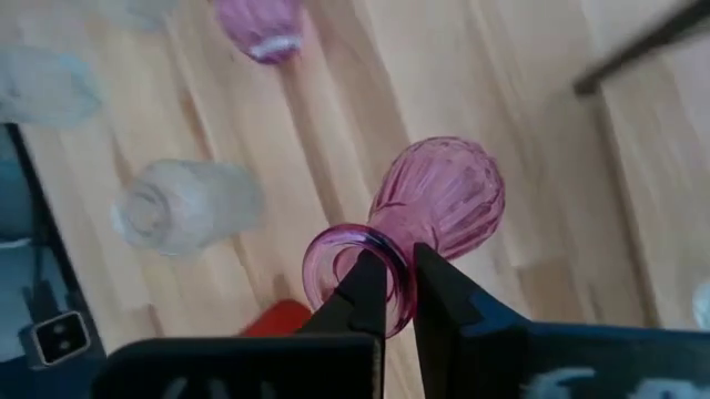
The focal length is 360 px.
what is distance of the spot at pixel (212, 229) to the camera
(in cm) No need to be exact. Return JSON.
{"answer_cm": 26}
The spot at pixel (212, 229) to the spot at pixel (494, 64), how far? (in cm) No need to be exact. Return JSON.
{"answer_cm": 23}
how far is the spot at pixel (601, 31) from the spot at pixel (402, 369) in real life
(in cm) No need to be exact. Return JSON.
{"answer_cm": 29}
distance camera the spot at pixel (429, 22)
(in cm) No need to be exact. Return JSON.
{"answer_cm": 26}
